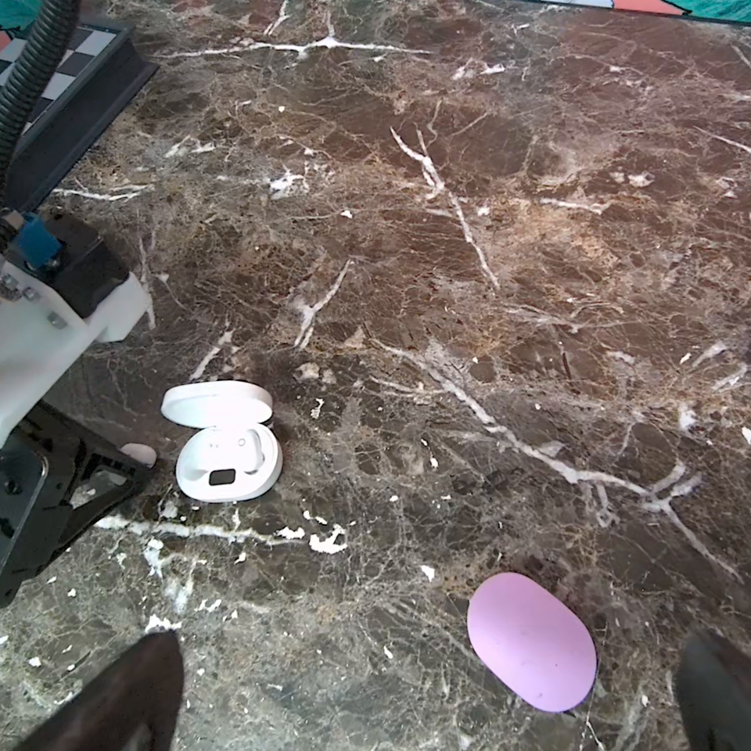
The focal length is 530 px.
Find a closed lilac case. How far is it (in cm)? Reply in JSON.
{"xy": [530, 641], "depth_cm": 23.1}
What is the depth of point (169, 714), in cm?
9.1
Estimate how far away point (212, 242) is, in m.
0.398
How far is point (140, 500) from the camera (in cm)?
31.5
